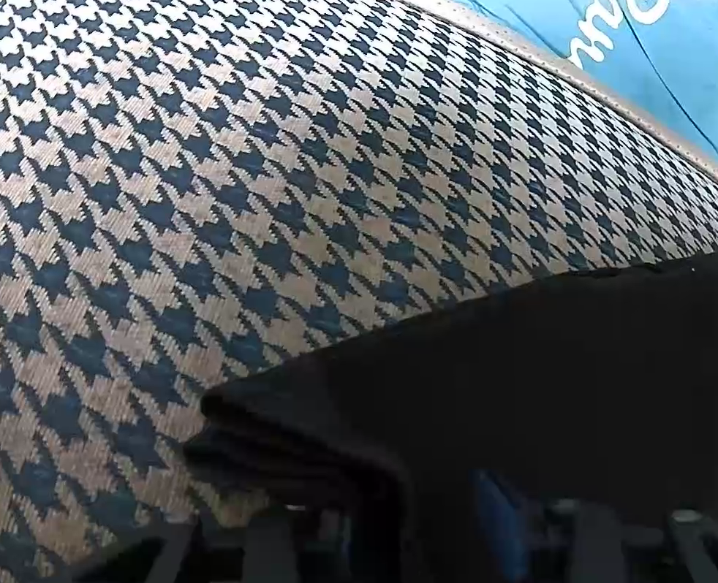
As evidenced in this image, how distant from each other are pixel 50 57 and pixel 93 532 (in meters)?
0.22

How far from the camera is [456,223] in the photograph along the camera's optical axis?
0.24 m

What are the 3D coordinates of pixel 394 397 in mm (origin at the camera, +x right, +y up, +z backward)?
(10, -32, -162)

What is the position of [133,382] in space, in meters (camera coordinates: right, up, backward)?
(-0.068, -0.025, -0.152)

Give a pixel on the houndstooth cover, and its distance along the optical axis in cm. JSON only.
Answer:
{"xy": [129, 179], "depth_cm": 19.6}

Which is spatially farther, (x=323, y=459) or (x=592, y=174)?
(x=592, y=174)

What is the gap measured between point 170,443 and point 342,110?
18.3cm

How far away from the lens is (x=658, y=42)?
0.39m

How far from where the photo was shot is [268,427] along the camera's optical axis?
0.467 feet

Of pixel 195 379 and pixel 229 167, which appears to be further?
pixel 229 167

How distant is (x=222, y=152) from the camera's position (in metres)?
0.22

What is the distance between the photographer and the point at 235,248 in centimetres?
19.3

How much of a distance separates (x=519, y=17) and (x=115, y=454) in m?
0.41

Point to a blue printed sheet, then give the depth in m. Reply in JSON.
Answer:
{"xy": [678, 42], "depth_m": 0.383}

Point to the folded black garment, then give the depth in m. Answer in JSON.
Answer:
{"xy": [605, 377], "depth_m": 0.199}

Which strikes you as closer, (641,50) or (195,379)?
(195,379)

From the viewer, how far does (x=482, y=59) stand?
1.186ft

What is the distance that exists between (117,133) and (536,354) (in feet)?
0.63

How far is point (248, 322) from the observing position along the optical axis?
178mm

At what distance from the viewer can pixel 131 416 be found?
0.15m
